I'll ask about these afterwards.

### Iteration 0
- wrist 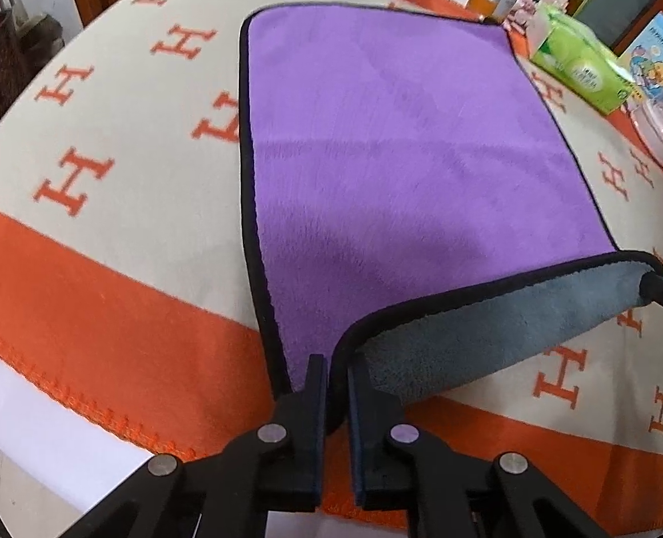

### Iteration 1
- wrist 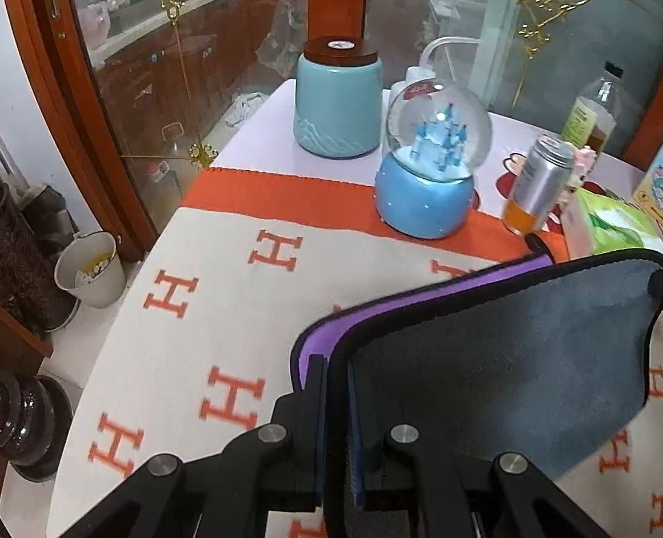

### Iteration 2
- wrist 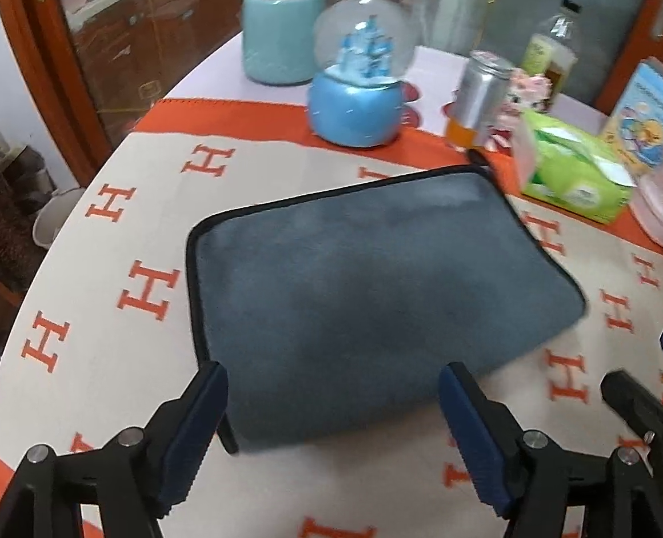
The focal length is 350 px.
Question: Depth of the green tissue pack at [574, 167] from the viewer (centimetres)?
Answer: 28.8 centimetres.

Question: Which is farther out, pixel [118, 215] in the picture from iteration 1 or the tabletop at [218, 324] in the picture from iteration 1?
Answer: Pixel [118, 215] in the picture from iteration 1.

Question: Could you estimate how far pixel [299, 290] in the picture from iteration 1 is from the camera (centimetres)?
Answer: 31.2 centimetres.

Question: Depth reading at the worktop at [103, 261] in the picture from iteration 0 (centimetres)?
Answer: 16.7 centimetres.

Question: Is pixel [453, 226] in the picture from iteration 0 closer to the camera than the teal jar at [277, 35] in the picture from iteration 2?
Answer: Yes.

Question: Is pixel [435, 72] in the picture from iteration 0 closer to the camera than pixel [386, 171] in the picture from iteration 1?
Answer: Yes.

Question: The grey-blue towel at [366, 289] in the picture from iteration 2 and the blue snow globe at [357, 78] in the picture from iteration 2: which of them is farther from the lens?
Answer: The blue snow globe.

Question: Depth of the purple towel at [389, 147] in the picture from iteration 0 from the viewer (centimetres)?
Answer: 21.7 centimetres.

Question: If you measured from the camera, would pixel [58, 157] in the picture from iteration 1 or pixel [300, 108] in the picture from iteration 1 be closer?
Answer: Pixel [300, 108] in the picture from iteration 1.

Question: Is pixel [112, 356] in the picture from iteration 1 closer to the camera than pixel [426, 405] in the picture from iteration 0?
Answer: No.

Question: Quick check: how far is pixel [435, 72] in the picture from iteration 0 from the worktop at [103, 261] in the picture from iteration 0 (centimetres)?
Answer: 28.4 centimetres.

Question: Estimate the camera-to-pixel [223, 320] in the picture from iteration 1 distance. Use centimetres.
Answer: 29.2 centimetres.

